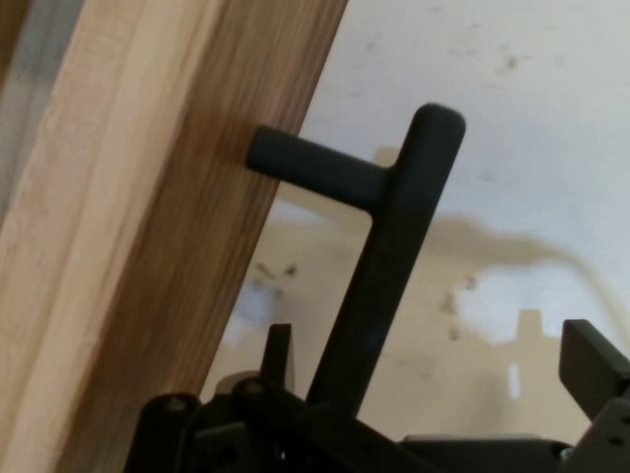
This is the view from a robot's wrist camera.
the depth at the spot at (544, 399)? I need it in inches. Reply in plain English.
Seen from the camera, the spot at (544, 399) lies at a depth of 8.8 in.
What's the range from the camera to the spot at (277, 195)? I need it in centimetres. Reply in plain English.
The z-distance from the camera to the spot at (277, 195) is 24.3 cm.
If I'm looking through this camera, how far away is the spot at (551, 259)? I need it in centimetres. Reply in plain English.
Looking through the camera, the spot at (551, 259) is about 22.7 cm away.
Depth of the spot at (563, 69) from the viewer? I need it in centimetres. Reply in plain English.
Relative to the camera, the spot at (563, 69) sits at a depth of 23.0 cm.
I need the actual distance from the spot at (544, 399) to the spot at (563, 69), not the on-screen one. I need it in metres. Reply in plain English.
From the spot at (544, 399) to the spot at (563, 69) it is 0.125 m.
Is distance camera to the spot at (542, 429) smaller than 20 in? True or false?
true
